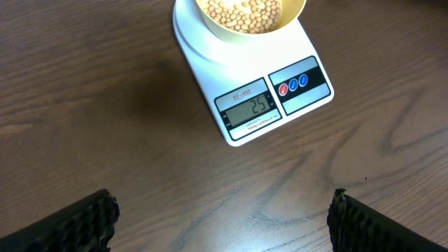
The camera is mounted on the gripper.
Q1. gripper pushed 3 inches where it points... still short of the display at <250, 108>? Format: JSON
A1. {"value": true}

Q2. How long is a straight line from the fingertips to the scale at <262, 77> in inches? Format: JSON
A2. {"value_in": 8.2}

Q3. Which direction and how far sideways to align the fingertips with the display at <250, 108> in inches? Format: JSON Use signs: + is right.
A3. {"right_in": 1.2}

